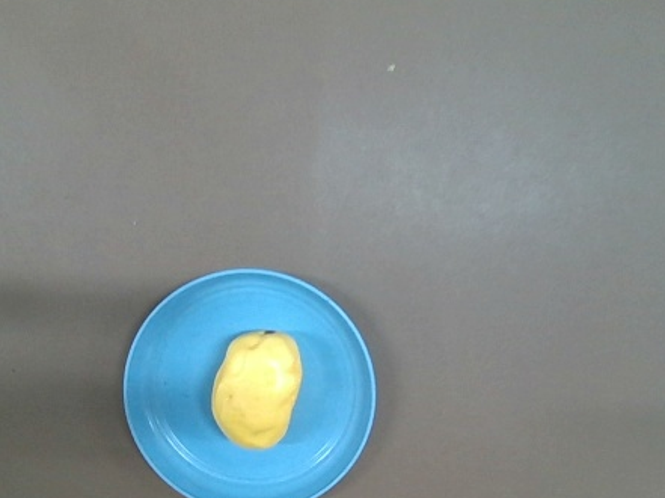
In camera coordinates, the plate has a depth of 47.5 cm.
Width-wise, the potato comes in at 6.2 cm.
The longest side of the potato is approximately 8.8 cm.
The z-distance from the camera to the potato is 42.4 cm.
